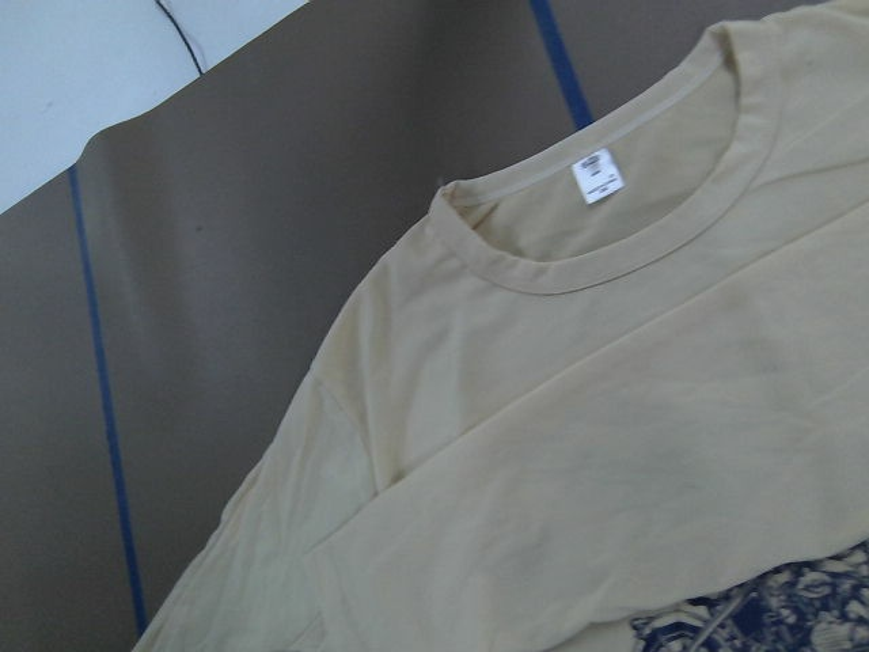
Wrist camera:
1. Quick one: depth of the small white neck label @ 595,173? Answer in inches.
13.4
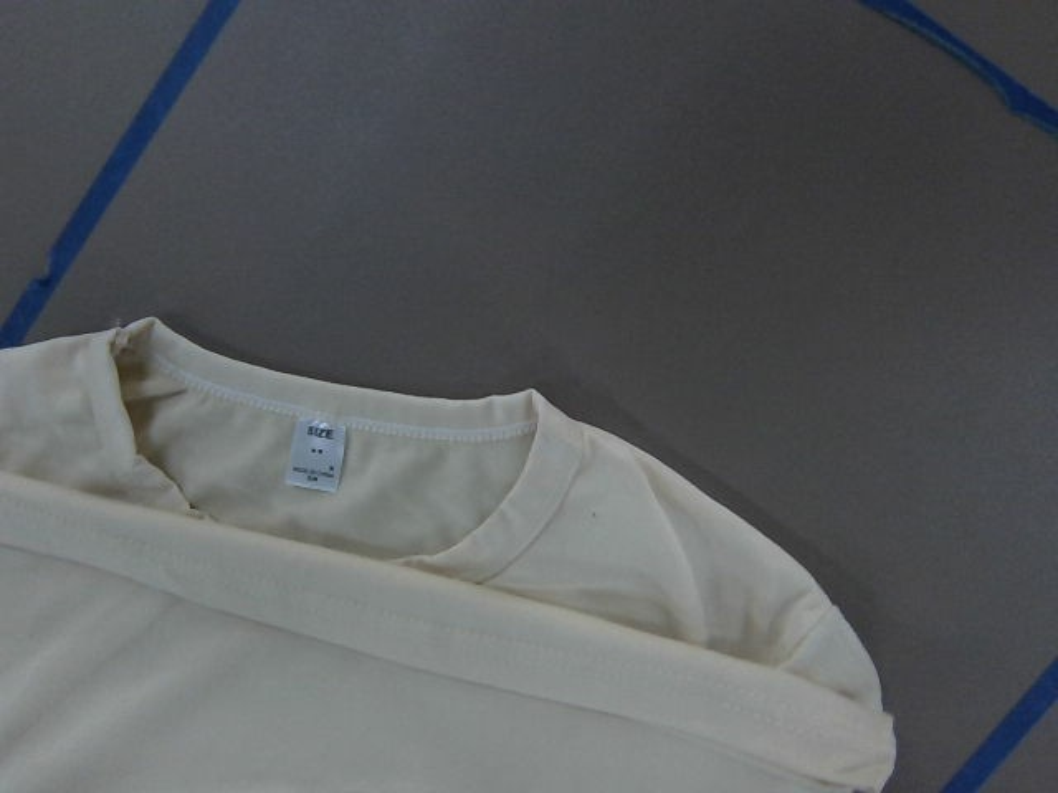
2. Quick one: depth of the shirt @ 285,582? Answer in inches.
11.5
